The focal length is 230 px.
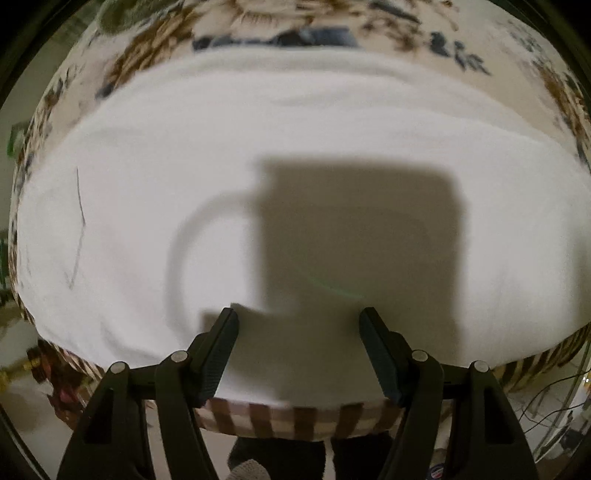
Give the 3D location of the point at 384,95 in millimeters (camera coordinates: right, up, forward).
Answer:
(50, 89, 101)

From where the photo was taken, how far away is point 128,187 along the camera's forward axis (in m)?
0.120

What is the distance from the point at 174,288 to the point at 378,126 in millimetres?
152

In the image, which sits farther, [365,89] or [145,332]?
[145,332]

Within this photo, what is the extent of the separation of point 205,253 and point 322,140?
0.089 m

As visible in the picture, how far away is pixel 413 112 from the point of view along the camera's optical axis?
10.1cm

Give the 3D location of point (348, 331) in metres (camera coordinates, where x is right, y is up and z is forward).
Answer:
(0.030, -0.049, 0.127)

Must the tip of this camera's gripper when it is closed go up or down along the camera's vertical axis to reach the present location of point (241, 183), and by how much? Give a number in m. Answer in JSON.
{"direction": "up", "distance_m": 0.070}

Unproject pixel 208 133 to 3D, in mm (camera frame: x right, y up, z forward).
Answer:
(-51, 68, 112)

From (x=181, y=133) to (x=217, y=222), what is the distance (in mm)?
63

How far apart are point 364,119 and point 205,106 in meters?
0.093

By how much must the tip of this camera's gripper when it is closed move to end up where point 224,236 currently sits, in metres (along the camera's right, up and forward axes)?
(-0.040, 0.042, -0.011)

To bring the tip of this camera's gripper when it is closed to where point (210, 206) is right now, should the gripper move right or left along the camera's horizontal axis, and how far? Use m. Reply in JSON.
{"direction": "left", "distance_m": 0.048}

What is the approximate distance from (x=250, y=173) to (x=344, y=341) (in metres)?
0.111

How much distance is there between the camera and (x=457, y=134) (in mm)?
100

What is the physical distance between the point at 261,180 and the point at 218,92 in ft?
0.220

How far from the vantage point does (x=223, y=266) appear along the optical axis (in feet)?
0.397

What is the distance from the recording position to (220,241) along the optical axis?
0.120m

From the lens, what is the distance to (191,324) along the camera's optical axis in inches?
4.95

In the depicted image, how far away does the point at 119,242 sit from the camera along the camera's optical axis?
12.5 cm

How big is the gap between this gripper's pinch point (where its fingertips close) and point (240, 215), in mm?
63

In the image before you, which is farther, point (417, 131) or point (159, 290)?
point (159, 290)

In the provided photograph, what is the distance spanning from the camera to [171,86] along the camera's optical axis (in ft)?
0.364

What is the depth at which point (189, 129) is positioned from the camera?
112mm
